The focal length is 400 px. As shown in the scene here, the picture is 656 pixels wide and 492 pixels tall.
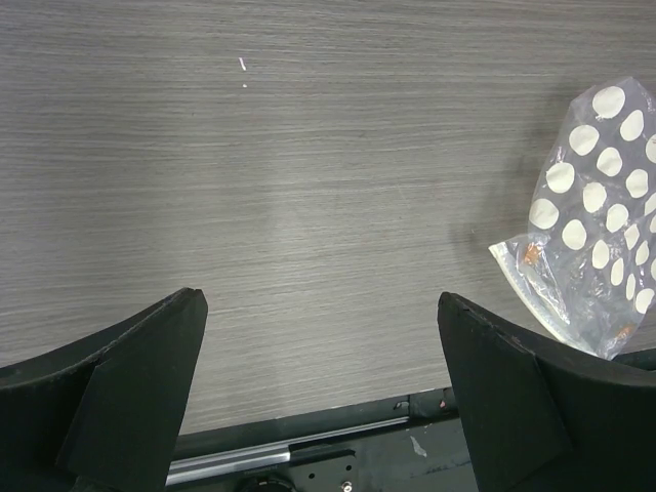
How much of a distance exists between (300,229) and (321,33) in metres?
0.173

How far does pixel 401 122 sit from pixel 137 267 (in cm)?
27.2

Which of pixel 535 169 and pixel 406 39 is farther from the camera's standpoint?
pixel 535 169

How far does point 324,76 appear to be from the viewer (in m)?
0.356

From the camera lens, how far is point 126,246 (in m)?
0.339

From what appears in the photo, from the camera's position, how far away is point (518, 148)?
1.370 feet

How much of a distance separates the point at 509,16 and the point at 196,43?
0.299 m

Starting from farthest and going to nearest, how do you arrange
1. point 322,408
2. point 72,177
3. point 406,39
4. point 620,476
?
point 322,408, point 406,39, point 72,177, point 620,476

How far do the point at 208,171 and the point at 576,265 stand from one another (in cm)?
36.8

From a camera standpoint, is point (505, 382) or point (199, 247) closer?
point (505, 382)

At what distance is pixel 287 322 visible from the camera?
0.386 meters

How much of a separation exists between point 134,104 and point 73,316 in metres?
0.185

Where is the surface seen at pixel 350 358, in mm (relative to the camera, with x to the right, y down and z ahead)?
(21, 112, 410)

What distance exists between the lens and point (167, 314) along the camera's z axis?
0.378 ft

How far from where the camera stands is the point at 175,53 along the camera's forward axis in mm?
324

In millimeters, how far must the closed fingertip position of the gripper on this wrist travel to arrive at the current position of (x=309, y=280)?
236

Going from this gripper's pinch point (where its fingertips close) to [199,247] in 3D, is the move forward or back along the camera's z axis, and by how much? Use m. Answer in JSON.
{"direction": "forward", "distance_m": 0.205}

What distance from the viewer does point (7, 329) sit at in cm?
32.7

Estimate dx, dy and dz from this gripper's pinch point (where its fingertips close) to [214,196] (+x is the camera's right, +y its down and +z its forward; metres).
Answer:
(-0.096, -0.063, 0.201)

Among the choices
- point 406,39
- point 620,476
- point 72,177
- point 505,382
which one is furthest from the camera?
point 406,39

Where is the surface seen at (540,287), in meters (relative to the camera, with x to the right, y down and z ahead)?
(0.211, 0.039, 0.399)

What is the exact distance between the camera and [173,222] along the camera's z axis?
0.345 metres

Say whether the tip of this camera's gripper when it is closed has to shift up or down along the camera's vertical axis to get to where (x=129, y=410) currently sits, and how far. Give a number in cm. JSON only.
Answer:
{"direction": "down", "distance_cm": 1.9}

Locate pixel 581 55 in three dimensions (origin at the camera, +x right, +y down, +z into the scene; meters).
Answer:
(0.265, -0.202, 0.418)

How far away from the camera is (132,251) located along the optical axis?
340mm

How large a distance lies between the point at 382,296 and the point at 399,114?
178mm
